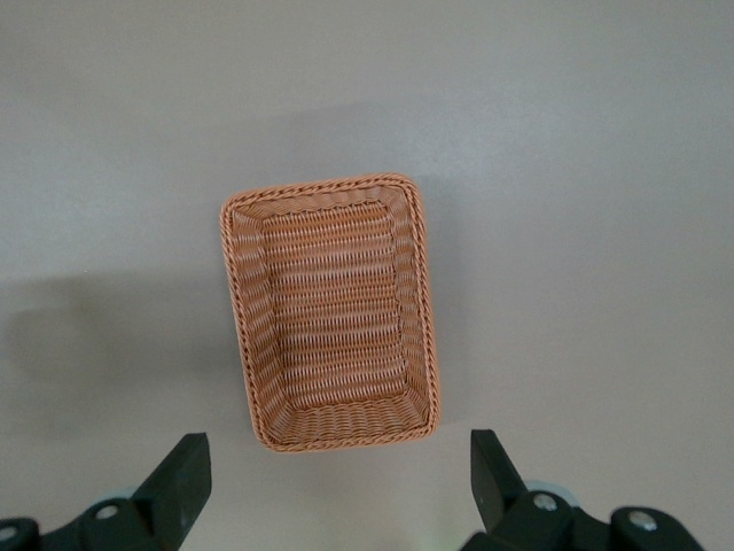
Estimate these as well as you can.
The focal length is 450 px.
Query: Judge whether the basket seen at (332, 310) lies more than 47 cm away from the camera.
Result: Yes.
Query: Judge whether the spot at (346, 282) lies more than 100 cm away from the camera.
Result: No.
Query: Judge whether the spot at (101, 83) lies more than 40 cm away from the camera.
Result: Yes.
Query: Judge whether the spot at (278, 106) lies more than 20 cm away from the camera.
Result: Yes.
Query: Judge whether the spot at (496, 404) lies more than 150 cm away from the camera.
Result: No.
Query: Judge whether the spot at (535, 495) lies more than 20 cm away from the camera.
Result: No.
